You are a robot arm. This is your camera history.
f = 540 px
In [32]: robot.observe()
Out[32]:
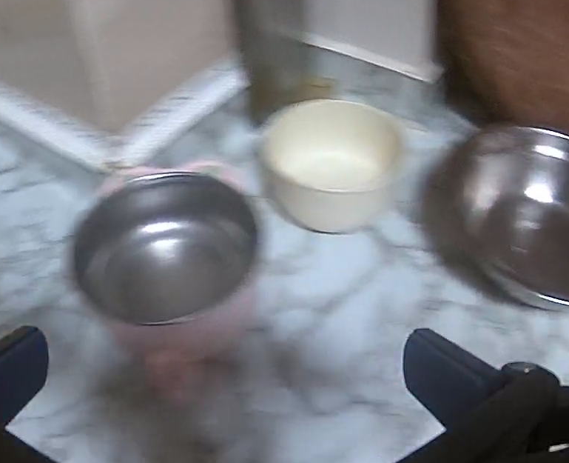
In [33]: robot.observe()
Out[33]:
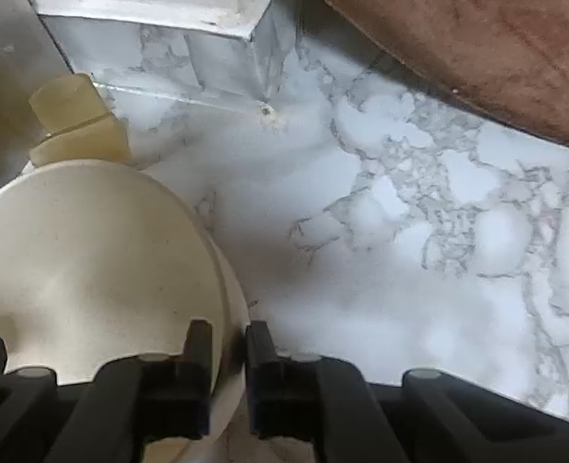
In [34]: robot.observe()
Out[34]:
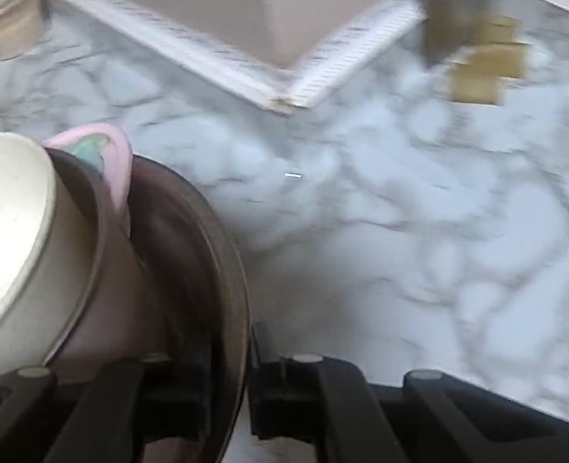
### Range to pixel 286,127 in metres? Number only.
0.378

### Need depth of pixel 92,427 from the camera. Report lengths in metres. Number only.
0.072

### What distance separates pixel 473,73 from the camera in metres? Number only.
0.428

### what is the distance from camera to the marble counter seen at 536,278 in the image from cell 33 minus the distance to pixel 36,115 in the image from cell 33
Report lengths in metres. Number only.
-0.035

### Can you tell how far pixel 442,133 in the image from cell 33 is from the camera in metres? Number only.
0.269

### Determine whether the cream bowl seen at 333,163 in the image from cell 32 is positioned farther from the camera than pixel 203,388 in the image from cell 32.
Yes

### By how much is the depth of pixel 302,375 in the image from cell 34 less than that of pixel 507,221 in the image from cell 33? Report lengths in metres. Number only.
0.142

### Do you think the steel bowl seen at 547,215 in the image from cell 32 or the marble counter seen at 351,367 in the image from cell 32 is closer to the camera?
marble counter

